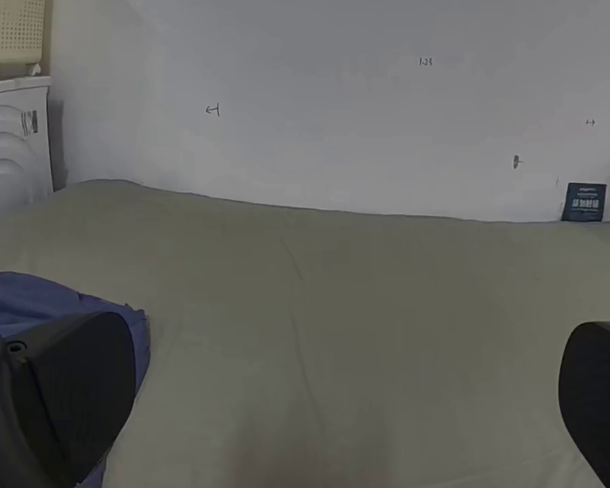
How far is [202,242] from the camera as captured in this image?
872 mm

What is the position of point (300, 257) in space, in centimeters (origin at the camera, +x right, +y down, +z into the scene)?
(-0.9, 3.1, 84.6)

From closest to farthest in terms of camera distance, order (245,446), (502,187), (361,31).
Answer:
(245,446) → (361,31) → (502,187)

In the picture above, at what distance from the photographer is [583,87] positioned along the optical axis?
0.94 metres

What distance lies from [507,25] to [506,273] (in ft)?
2.44

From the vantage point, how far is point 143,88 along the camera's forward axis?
1.12 meters

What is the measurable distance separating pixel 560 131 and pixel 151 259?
1228 mm

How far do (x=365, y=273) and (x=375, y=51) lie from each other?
2.133 ft

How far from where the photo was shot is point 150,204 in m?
1.05

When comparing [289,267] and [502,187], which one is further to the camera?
[502,187]

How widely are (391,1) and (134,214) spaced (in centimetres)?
94.7

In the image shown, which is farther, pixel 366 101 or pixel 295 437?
pixel 366 101

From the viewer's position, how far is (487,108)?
101.3 centimetres

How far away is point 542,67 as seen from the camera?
3.059 ft

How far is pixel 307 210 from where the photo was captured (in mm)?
1115

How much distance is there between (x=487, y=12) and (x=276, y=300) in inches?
38.92

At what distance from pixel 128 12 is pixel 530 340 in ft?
4.64

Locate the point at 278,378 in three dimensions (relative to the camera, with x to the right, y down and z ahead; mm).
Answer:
(-40, 188, 519)

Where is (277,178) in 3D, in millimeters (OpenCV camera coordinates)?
(-88, -203, 1187)

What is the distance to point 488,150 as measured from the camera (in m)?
1.07

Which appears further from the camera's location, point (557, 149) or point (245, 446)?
point (557, 149)

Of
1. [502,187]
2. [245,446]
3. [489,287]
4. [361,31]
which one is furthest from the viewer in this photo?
[502,187]

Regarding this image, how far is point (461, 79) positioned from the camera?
98.7 cm
